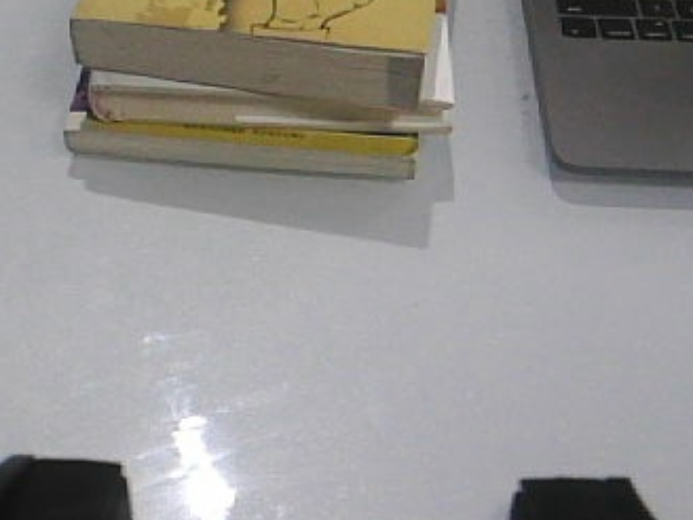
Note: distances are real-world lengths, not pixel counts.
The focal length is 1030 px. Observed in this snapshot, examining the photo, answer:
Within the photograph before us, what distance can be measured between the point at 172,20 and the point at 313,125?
0.246ft

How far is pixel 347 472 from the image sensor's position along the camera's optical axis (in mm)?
363

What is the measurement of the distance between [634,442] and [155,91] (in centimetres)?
23.7

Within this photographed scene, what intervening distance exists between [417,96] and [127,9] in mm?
122

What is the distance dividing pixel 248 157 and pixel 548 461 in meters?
0.183

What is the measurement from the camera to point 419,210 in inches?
17.73

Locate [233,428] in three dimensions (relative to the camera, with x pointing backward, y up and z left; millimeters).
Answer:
(-372, -61, 41)

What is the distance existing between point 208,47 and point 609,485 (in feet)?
1.108

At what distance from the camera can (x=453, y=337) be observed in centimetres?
40.6

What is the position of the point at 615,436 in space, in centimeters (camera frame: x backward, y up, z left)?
(-38.0, -6.5, -9.9)

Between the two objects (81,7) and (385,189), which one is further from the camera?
(385,189)

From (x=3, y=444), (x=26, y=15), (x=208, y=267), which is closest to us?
(x=3, y=444)

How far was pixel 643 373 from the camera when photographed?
0.400 metres

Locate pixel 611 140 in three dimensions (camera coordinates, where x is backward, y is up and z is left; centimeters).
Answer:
(-47.4, 5.4, -12.0)

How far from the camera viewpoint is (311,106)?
1.457 feet

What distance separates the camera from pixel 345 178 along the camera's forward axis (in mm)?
460

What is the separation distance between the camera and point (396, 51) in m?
0.411

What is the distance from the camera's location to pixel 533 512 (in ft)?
0.347

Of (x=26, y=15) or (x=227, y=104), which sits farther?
(x=26, y=15)

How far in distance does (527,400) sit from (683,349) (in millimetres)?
70

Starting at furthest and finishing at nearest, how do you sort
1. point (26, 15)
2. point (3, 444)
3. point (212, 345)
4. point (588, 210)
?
point (26, 15) → point (588, 210) → point (212, 345) → point (3, 444)

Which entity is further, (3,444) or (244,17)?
(244,17)

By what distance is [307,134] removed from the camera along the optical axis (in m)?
0.453
